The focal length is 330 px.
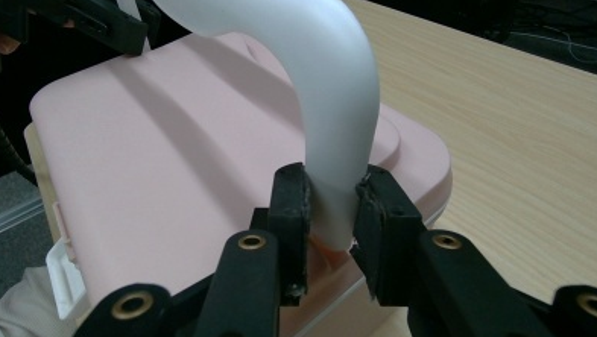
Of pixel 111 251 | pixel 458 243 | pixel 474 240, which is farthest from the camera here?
pixel 474 240

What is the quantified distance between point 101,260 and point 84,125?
0.10 metres

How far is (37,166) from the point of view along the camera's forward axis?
38.6 centimetres

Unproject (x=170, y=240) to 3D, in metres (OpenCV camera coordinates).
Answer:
(-0.043, 0.024, 0.110)

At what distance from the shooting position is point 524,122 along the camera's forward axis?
14.01 inches

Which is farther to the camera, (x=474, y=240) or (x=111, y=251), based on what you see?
(x=474, y=240)

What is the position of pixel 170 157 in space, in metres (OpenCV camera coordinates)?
(-0.061, -0.005, 0.157)

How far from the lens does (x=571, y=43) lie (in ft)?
5.05

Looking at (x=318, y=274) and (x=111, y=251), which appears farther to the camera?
(x=111, y=251)

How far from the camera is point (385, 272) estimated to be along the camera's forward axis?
0.246ft

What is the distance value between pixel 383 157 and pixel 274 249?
8.5 centimetres

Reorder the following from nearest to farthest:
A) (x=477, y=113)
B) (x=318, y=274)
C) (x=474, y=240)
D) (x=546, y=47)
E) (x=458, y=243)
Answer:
(x=458, y=243), (x=318, y=274), (x=474, y=240), (x=477, y=113), (x=546, y=47)

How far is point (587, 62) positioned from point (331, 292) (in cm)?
188.0

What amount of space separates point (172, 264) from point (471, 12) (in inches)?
75.54

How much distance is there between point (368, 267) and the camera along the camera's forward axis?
0.268 ft

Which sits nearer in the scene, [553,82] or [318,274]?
[318,274]

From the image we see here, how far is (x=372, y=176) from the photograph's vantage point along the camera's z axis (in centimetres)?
9.1

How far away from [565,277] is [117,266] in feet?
0.97

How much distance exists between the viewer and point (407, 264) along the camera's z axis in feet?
0.24

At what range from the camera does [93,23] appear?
22.2 cm

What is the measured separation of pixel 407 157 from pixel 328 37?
0.09m

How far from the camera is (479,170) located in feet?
1.04

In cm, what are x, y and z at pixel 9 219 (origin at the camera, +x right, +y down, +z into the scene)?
(-101.5, 17.9, 115.2)
